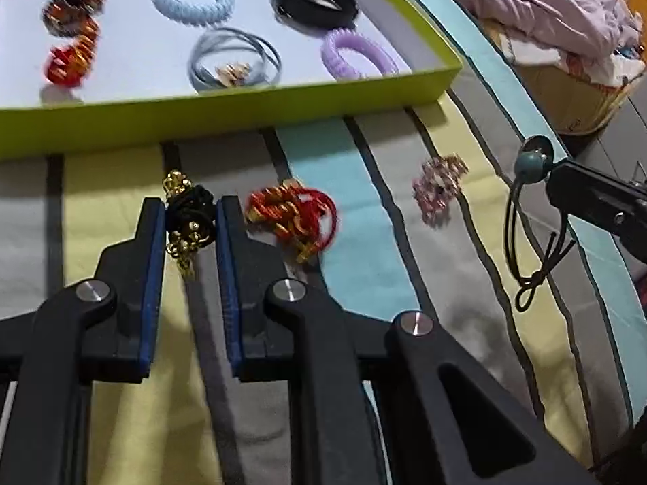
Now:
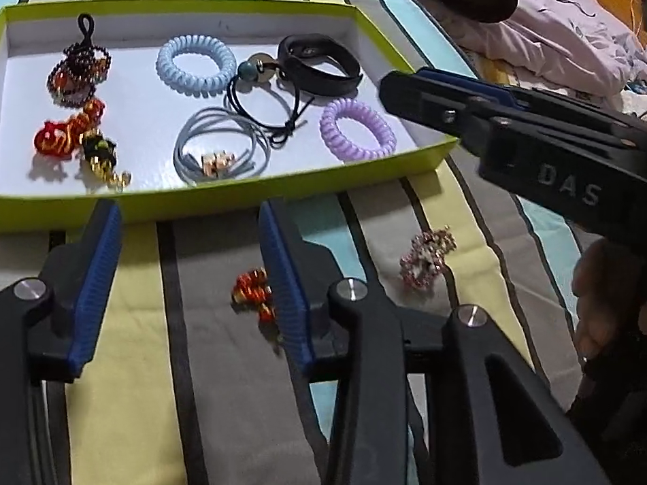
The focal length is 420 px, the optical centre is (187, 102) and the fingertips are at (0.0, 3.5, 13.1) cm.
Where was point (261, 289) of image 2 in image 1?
[276, 208]
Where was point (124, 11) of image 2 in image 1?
out of view
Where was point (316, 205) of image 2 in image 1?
[324, 127]
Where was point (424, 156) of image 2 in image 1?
[427, 82]
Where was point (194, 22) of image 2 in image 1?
out of view
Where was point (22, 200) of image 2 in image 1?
[18, 111]
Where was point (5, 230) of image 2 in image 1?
[0, 157]
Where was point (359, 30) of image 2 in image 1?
out of view
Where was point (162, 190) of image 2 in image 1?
[176, 98]
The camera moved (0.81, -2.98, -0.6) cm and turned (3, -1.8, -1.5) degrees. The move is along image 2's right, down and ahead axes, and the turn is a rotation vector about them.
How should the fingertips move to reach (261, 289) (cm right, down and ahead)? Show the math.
Match in image 1: (276, 208)
Lens distortion: too large to triangulate
Depth by eye ≈ 17.1 cm
Right of the camera ≈ 3.3 cm
Down from the camera ≈ 8.3 cm
From the fingertips = (right, down, depth) - fingertips = (3.3, 8.3, 17.1) - (0.0, 3.5, 13.1) = (3.3, 4.8, 4.0) cm
If I closed now, would that point be between the fingertips? no
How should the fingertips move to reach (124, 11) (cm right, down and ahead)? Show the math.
Match in image 1: out of view, so can't triangulate
Depth by eye ≈ 28.1 cm
Right of the camera ≈ -4.4 cm
Down from the camera ≈ -6.2 cm
From the fingertips = (right, down, depth) - fingertips = (-4.4, -6.2, 28.1) - (0.0, 3.5, 13.1) = (-4.4, -9.7, 15.0) cm
If I closed now, would that point be between the fingertips? no
